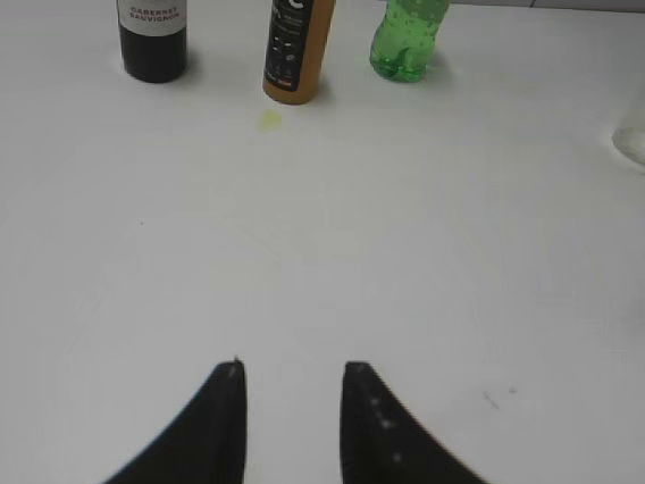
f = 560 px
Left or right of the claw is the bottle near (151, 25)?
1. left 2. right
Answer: 1
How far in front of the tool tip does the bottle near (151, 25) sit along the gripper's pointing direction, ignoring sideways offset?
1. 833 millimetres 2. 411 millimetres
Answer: 2
